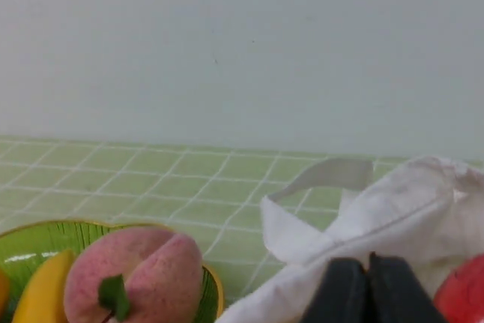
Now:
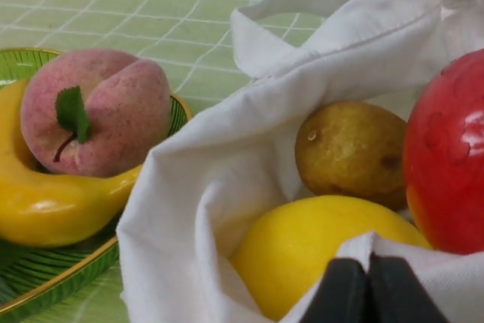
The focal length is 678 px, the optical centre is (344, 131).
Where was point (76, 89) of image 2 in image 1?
[119, 276]
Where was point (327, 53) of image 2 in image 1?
[350, 240]
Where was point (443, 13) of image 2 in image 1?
[455, 195]
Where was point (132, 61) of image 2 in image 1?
[169, 237]
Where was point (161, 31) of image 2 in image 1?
[192, 191]
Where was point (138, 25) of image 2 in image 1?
[171, 186]
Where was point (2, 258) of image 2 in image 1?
out of view
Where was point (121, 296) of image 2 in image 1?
out of view
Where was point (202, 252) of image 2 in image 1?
out of view
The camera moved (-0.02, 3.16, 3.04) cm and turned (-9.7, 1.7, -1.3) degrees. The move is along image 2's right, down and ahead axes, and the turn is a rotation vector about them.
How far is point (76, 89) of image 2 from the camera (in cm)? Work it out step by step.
Same point in image 1: (119, 276)
Lens distortion: small
Without the rotation = (119, 276) rotated by (9.7, -1.7, 1.3) degrees = (99, 155)
Shift in y = 155 − 89 = 66 px
Pixels from centre = 155 − 131 = 24 px
Depth = (focal length × move down − pixels from centre × move ahead) ÷ shift = (678 × 3.16 − 24 × 3.04) ÷ 66 = (2142.48 − 72.96) ÷ 66 = 2069.52 ÷ 66 = 31.4 cm
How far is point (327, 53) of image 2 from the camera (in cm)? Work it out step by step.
Same point in image 1: (350, 240)
Lens distortion: small
Without the rotation = (350, 240) rotated by (9.7, -1.7, 1.3) degrees = (329, 124)
Shift in y = 124 − 53 = 71 px
Pixels from centre = 124 − 131 = -7 px
Depth = (focal length × move down − pixels from centre × move ahead) ÷ shift = (678 × 3.16 − (-7) × 3.04) ÷ 71 = (2142.48 − (-21.28)) ÷ 71 = 2163.76 ÷ 71 = 30.5 cm
